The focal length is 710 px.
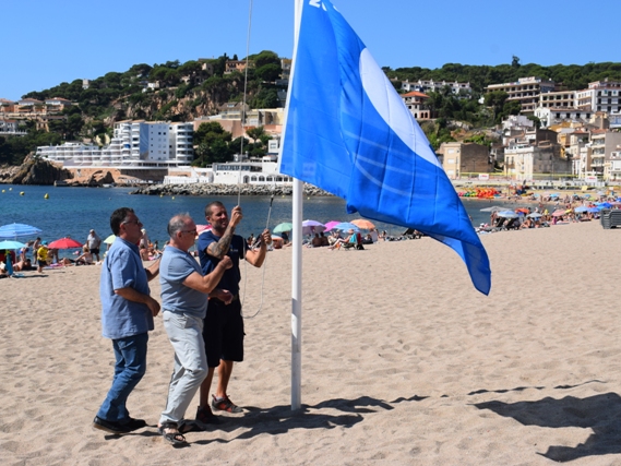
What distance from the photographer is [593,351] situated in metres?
6.09

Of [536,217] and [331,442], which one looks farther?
[536,217]

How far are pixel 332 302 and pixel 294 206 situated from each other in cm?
540

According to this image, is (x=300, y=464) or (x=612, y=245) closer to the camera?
(x=300, y=464)

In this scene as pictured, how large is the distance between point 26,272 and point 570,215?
31.1 meters

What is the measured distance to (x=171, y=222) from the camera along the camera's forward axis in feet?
14.0

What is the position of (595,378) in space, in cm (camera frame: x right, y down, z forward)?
(211, 108, 528)

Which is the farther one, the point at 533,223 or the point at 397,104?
the point at 533,223

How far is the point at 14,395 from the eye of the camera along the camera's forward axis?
210 inches

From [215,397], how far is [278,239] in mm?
18343

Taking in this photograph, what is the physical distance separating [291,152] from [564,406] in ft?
7.91

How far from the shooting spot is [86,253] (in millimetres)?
19866

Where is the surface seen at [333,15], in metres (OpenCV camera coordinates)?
(0.15, -1.40, 4.57)

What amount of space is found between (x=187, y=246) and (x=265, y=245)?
0.55 m

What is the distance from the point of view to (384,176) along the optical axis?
4357mm

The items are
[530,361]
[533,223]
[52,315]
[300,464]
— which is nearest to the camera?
[300,464]

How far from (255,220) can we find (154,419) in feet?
151

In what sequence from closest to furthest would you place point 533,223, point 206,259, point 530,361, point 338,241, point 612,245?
point 206,259 → point 530,361 → point 612,245 → point 338,241 → point 533,223

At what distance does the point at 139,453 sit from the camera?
4.07 meters

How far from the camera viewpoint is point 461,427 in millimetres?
4280

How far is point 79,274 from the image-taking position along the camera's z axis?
1609 cm

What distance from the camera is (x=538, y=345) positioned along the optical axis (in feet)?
21.6

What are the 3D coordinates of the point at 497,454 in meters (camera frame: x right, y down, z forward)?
(1.00, 1.19, 3.83)
